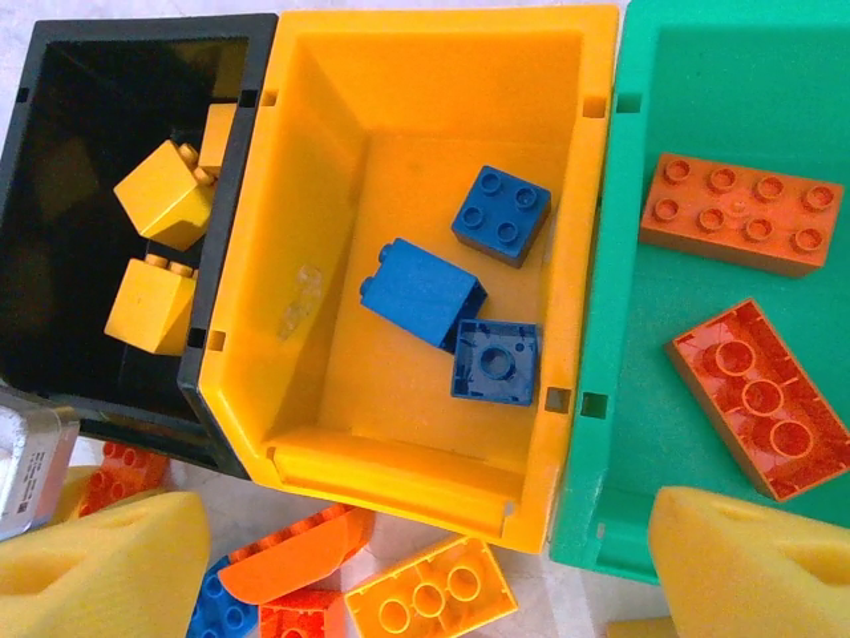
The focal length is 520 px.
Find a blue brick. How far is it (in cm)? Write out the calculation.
Position in the image: (417, 291)
Endpoints: (378, 268), (466, 318)
Size in pixels = √((466 − 378)² + (318 − 268)²) = 101 px
Real size ≈ 4.1 cm
Depth = focal length × real size ÷ size in pixels = 520 × 4.1 ÷ 101 = 21.1 cm
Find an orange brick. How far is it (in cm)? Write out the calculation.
Position in the image: (763, 219)
Endpoints: (729, 261), (750, 169)
Size in pixels = √((750 − 729)² + (261 − 169)²) = 94 px
Real size ≈ 3.5 cm
Depth = focal length × real size ÷ size in pixels = 520 × 3.5 ÷ 94 = 19.4 cm
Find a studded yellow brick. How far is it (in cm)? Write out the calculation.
Position in the image: (166, 196)
Endpoints: (137, 229), (204, 170)
Size in pixels = √((204 − 137)² + (229 − 170)²) = 89 px
Real size ≈ 4.3 cm
Depth = focal length × real size ÷ size in pixels = 520 × 4.3 ÷ 89 = 25.1 cm
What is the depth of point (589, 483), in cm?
14.6
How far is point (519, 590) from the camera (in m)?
0.217
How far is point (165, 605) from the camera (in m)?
0.080
